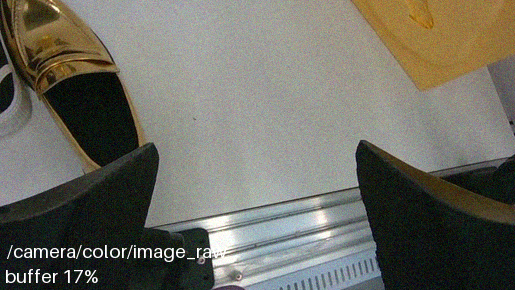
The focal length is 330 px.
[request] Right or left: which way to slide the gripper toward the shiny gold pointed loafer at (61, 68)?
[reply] left
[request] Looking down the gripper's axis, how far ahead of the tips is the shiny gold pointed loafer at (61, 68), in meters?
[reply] 0.158 m
